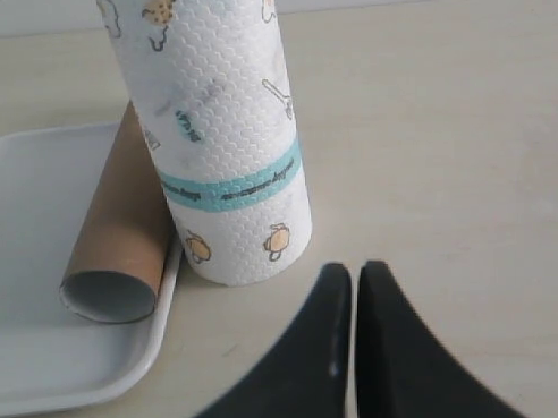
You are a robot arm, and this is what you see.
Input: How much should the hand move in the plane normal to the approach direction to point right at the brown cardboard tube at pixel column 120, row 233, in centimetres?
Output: It's 13.3 centimetres left and 8.3 centimetres down.
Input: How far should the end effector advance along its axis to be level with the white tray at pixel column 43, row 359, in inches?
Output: 6.0 inches more.
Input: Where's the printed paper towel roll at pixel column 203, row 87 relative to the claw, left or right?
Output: left
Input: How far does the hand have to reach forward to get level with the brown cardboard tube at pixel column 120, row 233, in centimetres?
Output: Around 18.4 centimetres forward.
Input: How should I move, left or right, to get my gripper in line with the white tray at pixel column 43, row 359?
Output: The white tray at pixel column 43, row 359? left.
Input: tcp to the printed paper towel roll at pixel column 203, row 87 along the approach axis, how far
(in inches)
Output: 6.0 inches along the approach axis.
